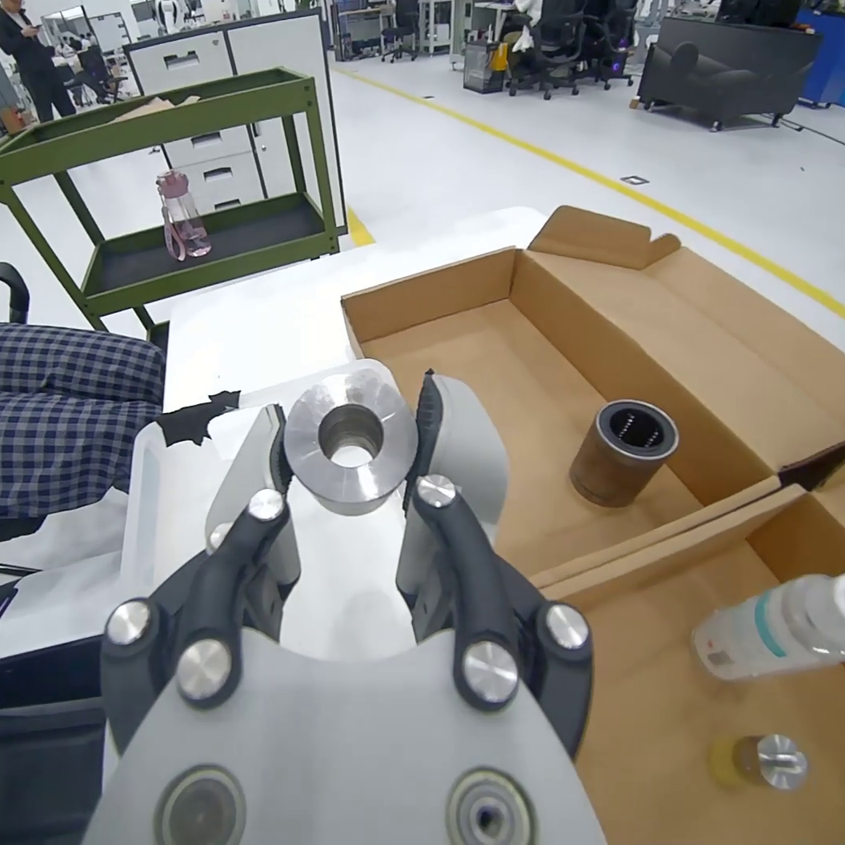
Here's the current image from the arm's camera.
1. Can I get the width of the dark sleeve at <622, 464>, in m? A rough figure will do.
0.05 m
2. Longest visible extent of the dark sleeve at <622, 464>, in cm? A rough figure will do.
9 cm
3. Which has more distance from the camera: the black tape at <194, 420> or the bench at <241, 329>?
the bench
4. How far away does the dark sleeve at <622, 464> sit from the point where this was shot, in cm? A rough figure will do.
25 cm
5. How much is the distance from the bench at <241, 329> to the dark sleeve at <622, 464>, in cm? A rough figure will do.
45 cm
